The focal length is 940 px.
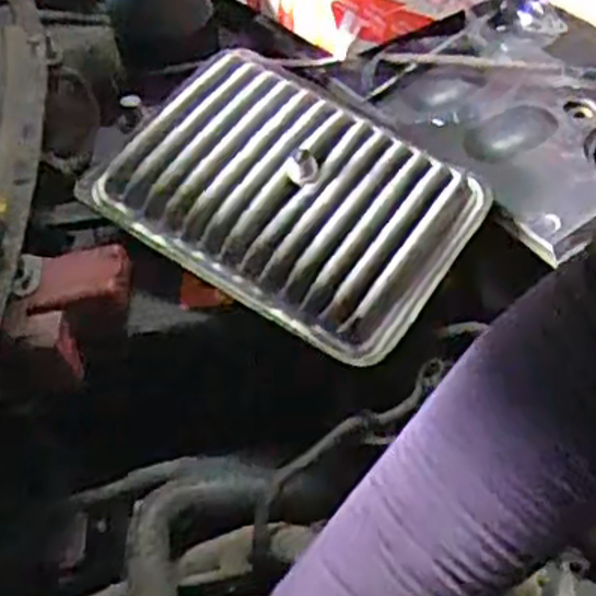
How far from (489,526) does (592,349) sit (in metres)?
0.08

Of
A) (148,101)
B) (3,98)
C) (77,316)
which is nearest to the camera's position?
(77,316)

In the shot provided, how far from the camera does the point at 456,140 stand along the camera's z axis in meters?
0.68

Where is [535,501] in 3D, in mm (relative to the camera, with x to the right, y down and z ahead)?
(97, 83, 382)

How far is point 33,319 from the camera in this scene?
60.5 cm

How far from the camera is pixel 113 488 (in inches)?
25.68

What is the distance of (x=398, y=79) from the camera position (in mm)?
727

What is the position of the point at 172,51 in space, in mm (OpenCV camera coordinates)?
(-106, -208, 788)

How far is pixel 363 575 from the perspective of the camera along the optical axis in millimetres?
403

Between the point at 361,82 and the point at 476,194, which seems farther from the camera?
the point at 361,82

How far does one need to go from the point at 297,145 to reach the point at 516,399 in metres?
0.29

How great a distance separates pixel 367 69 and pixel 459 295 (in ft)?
0.67

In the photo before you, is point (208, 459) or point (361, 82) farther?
point (361, 82)

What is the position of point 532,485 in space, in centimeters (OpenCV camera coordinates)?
(9.5, 7.6, 38.0)

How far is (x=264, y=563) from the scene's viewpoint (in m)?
0.61

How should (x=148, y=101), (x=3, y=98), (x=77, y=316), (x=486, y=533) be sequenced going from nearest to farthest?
(x=486, y=533), (x=77, y=316), (x=3, y=98), (x=148, y=101)

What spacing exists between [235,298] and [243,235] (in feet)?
0.14

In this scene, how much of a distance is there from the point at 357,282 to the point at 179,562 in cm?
22.0

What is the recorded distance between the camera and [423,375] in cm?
62.4

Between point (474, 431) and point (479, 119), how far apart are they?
0.36m

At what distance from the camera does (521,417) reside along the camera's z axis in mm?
380

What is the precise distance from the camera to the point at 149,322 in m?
0.62

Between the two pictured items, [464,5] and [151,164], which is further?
[464,5]
